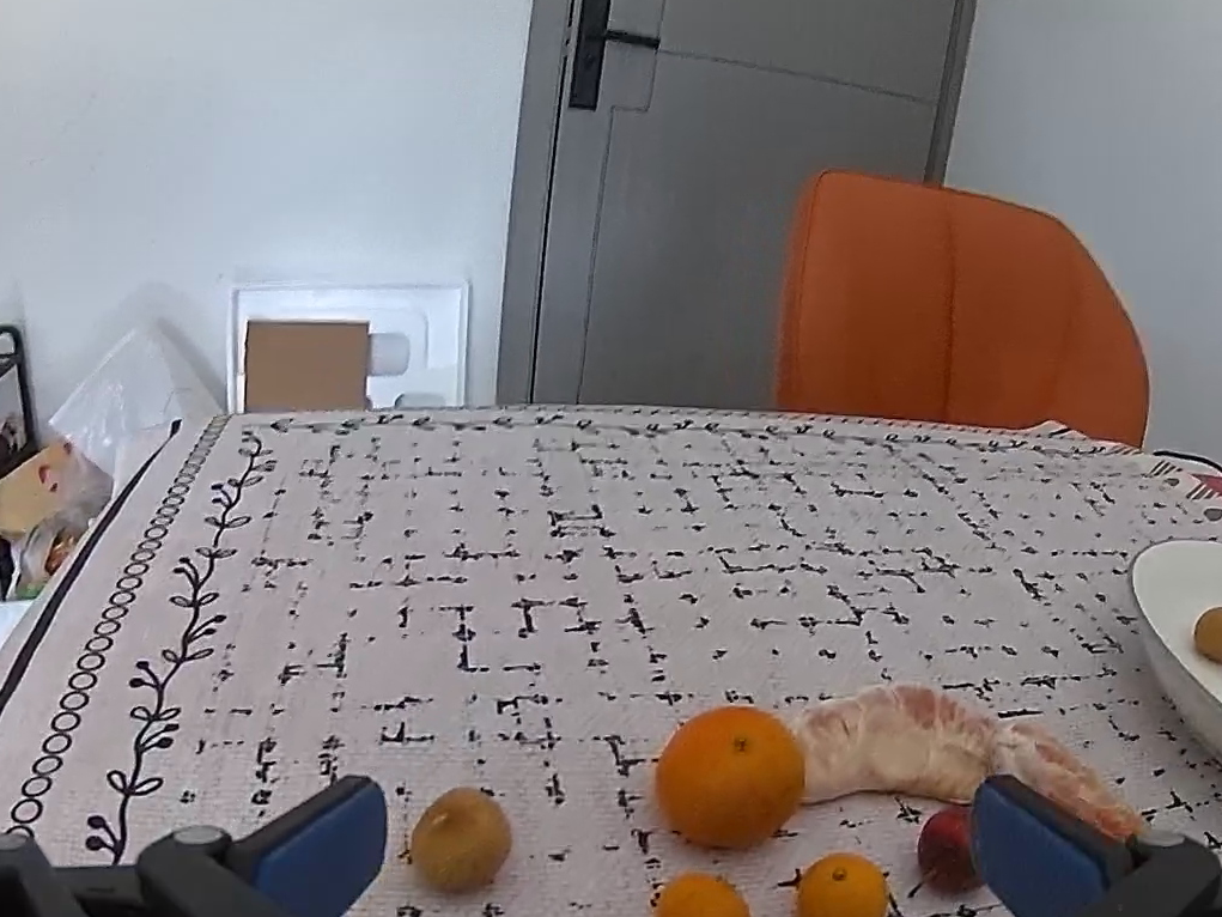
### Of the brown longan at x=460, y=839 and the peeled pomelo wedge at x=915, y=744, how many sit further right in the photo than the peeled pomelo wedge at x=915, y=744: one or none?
None.

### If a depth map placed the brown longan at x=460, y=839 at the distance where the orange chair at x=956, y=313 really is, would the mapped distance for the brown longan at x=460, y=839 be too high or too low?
Too high.

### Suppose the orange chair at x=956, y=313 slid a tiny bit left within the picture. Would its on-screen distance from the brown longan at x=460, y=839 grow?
No.

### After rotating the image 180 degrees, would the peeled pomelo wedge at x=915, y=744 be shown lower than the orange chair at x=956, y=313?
No.

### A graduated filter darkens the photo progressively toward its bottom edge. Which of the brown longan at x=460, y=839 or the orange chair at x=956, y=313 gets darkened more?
The brown longan.

